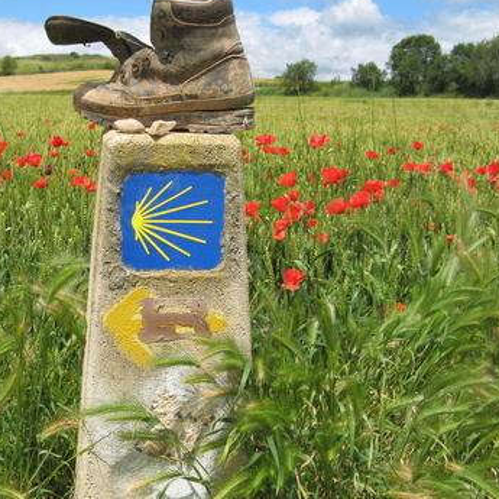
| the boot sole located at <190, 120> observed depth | 1.50m |
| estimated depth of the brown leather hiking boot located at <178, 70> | 1.48m |
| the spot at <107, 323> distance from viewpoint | 1.45m |
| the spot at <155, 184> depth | 1.46m |
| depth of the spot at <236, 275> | 1.49m |
